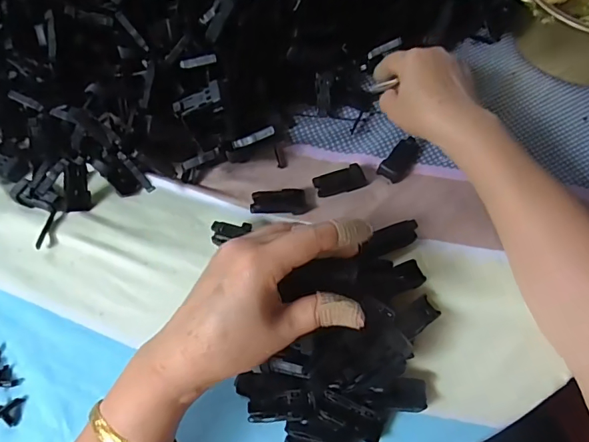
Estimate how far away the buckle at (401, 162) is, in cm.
41.2
